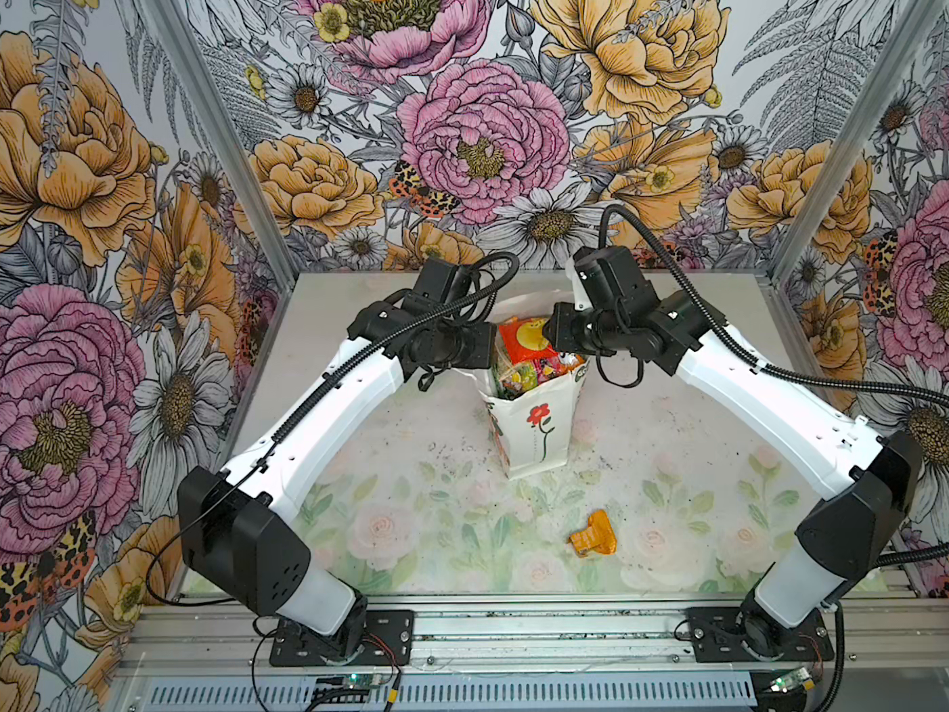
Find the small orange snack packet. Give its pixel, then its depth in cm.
(598, 537), 83.8 cm
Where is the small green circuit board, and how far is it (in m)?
(784, 683), 0.729 m
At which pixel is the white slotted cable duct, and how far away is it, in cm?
(721, 690), 72.3 cm
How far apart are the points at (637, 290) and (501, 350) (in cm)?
29.2
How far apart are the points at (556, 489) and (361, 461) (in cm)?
35.3
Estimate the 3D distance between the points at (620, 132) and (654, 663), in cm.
89.8
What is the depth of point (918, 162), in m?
0.859
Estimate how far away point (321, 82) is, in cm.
91.4
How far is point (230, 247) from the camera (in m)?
1.015
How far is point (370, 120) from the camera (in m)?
0.968
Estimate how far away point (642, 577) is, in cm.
81.3
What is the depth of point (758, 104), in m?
0.957
